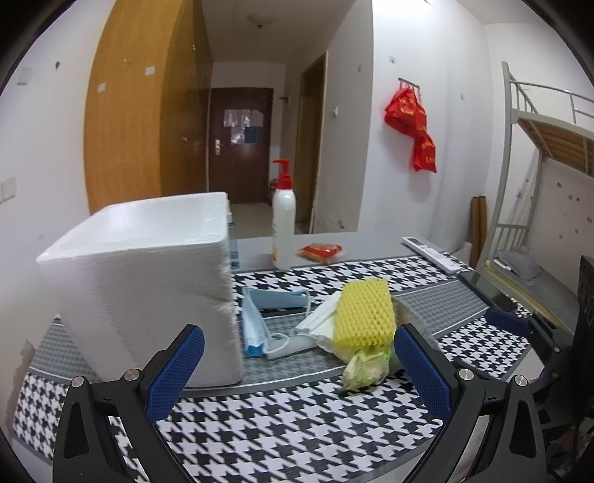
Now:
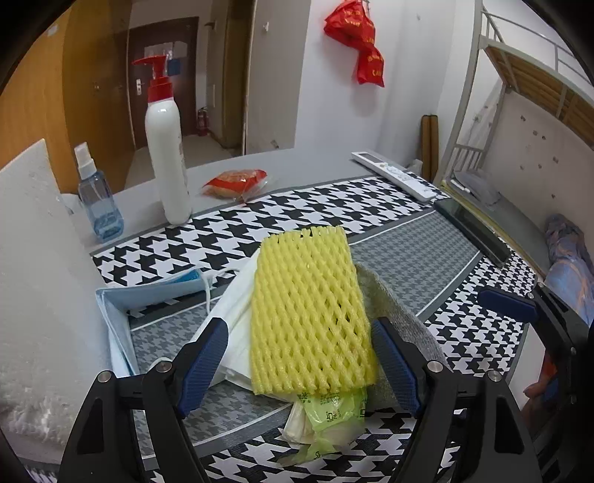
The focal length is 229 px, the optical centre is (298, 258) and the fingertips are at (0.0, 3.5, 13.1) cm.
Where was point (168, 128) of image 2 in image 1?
[290, 208]
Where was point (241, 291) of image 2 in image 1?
[328, 307]
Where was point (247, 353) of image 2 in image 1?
[330, 331]
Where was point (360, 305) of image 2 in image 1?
[392, 317]
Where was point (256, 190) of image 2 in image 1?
[335, 258]
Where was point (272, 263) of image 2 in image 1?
[346, 295]
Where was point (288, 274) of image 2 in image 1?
[354, 300]
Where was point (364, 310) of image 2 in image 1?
[394, 319]
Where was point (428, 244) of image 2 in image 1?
[446, 300]
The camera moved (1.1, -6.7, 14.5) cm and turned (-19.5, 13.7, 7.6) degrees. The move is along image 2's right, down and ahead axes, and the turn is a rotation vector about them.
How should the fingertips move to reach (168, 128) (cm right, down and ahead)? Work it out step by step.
Match in image 1: (290, 208)
Lens distortion: too large to triangulate
Depth by eye ≈ 16.9 cm
Right of the camera ≈ -12.7 cm
Down from the camera ≈ -12.6 cm
From the fingertips = (right, down, depth) - fingertips = (-12.7, -12.6, 16.9) - (0.0, 3.5, 13.1) = (-12.7, -16.1, 3.8) cm
If I closed now, would that point be between the fingertips? no
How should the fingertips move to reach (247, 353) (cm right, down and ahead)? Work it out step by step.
Match in image 1: (330, 331)
Lens distortion: small
Without the rotation = (330, 331) rotated by (19.5, -13.7, -7.6) degrees = (278, 249)
Parallax in y = 249 - 353 = -104 px
Pixels from centre = 249 - 258 = -9 px
Depth = (focal length · move down - pixels from centre · move ahead) / parallax = (229 · (-6.7) - (-9) · 14.5) / (-104) = (-1534.3 - (-130.5)) / (-104) = -1403.8 / (-104) = 13.5 cm
Right of the camera ≈ -3.3 cm
Down from the camera ≈ 6.1 cm
From the fingertips = (right, down, depth) - fingertips = (-3.3, 6.1, 13.5) - (0.0, 3.5, 13.1) = (-3.3, 2.6, 0.4) cm
If I closed now, would that point be between the fingertips? no
